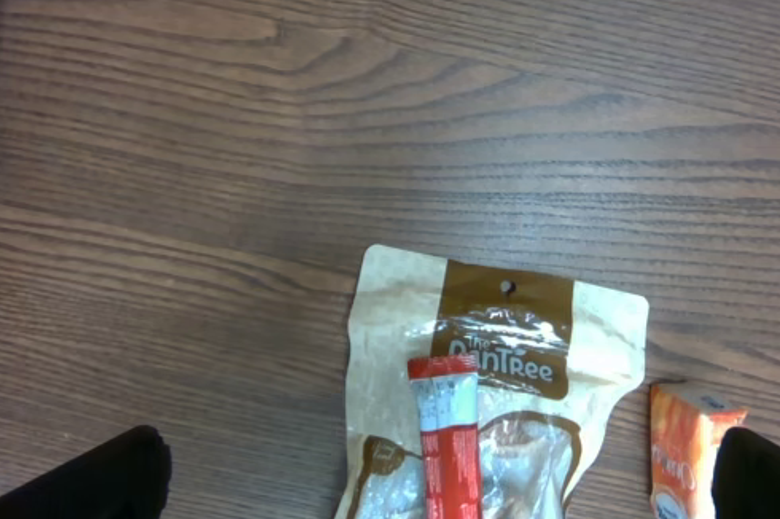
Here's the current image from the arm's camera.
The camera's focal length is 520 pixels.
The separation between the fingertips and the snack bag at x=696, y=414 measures 191 millimetres.
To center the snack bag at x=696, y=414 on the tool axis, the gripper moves 122 millimetres to the right and 92 millimetres down.
